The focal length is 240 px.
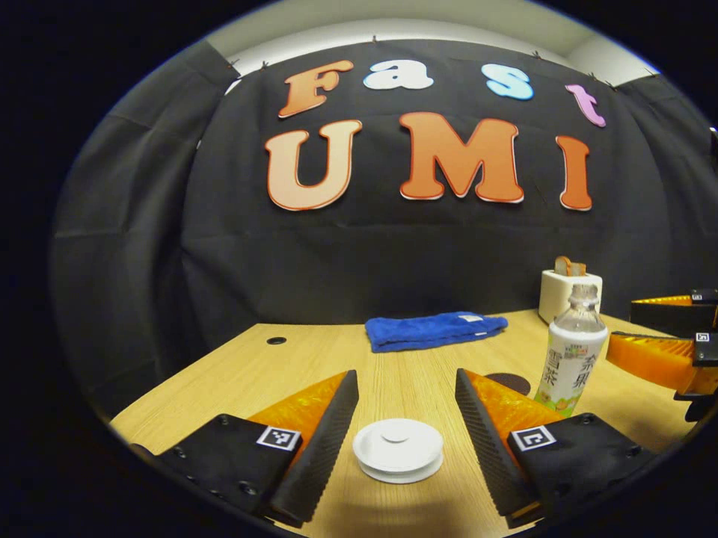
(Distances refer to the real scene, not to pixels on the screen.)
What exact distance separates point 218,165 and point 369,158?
0.554m

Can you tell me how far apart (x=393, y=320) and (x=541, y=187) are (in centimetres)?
62.0

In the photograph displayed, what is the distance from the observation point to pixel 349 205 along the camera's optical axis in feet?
2.108

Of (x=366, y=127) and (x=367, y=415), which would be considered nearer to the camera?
(x=367, y=415)

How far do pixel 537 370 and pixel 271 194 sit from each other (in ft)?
2.809

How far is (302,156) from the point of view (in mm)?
650

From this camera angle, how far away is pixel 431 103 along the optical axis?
541mm

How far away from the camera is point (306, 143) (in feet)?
2.108

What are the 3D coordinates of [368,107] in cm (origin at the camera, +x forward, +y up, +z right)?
(58.6, 57.1, -0.2)

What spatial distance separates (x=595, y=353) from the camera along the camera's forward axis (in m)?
0.115

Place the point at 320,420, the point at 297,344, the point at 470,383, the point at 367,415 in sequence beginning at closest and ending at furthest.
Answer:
the point at 320,420
the point at 470,383
the point at 367,415
the point at 297,344

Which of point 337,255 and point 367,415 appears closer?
point 367,415

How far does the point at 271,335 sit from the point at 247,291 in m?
0.197

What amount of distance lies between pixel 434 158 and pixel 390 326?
53.7cm

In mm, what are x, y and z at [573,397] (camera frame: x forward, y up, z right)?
(126, -145, 198)

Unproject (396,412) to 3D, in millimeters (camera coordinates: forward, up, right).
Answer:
(301, -247, 46)

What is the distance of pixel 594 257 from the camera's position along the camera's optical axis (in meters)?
0.481

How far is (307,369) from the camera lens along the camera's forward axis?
0.454 metres

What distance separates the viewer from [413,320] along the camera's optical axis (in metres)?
0.617

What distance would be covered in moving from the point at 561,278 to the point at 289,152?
876 mm

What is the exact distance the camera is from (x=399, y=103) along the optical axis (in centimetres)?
56.3

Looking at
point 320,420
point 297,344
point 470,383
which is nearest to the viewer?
point 320,420

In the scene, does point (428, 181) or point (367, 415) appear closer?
point (367, 415)
